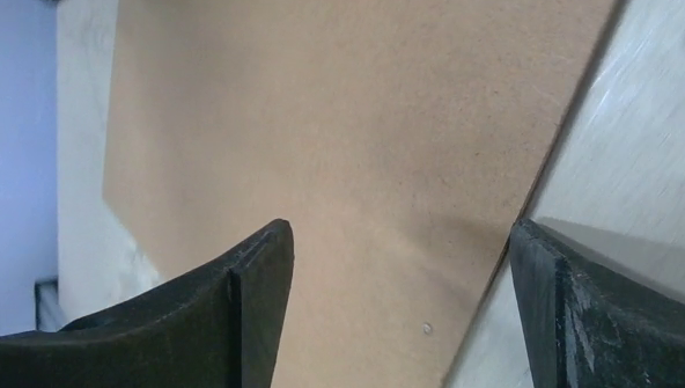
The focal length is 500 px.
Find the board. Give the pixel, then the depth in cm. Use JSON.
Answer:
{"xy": [347, 66], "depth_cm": 19.3}

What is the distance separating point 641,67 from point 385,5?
9.0 centimetres

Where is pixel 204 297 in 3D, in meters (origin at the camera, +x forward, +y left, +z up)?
(0.092, 0.024, -0.018)

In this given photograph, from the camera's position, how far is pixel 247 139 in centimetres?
25.1

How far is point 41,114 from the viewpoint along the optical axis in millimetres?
500

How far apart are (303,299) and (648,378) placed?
7.19 inches

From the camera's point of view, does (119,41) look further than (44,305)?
No

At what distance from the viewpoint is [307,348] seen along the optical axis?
23.7 centimetres

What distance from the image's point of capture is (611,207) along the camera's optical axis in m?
0.125

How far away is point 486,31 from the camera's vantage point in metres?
0.146

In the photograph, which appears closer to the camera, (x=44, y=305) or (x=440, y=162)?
(x=440, y=162)

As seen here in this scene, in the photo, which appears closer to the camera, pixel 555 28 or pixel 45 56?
pixel 555 28

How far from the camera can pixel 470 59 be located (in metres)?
0.152

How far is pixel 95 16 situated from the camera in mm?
377

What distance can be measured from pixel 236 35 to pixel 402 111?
0.111m

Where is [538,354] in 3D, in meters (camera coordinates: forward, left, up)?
(0.118, -0.048, -0.039)

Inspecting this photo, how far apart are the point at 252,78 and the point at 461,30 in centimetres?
11.8

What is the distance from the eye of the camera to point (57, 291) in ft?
1.905
